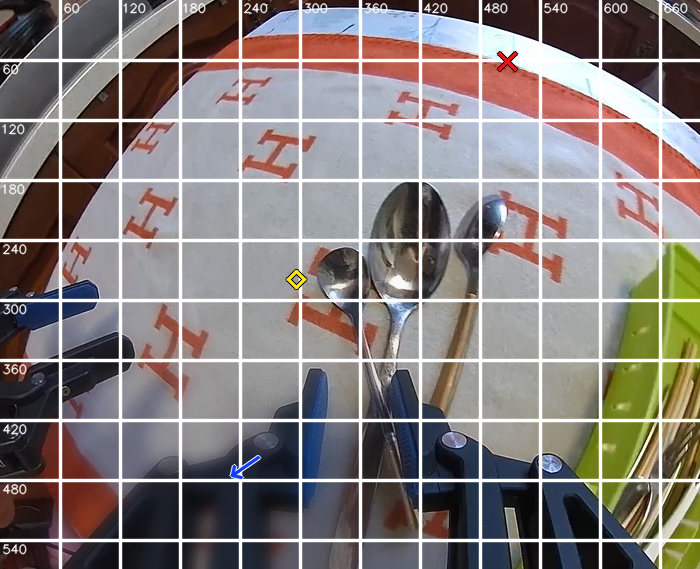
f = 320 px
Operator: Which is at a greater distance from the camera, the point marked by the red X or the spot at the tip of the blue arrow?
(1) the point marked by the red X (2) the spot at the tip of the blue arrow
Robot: 1
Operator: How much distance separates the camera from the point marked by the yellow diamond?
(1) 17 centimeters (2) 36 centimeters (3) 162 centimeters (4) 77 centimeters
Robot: 1
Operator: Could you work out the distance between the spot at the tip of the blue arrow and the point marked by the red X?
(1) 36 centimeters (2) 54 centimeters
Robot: 1
